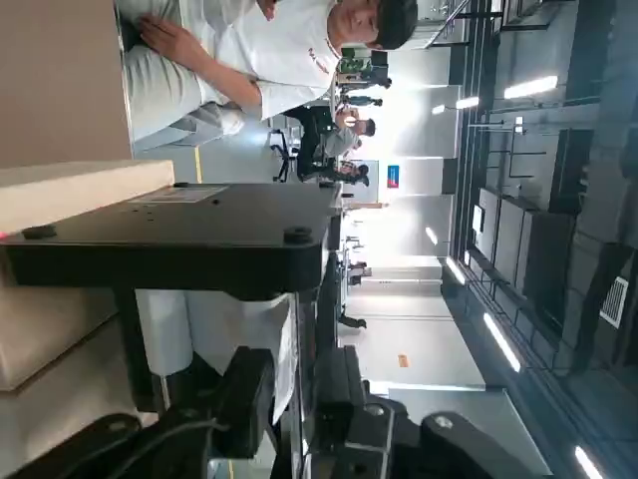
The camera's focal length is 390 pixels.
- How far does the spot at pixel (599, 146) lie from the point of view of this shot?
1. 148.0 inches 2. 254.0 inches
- 1
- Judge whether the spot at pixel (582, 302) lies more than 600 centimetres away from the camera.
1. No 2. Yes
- 1
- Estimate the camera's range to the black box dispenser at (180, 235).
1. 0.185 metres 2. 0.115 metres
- 1
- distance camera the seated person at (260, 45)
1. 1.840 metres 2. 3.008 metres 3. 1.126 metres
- 3
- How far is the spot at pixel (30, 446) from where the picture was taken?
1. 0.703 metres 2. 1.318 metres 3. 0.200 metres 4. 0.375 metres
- 3
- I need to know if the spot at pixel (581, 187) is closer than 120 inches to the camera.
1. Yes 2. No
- 2
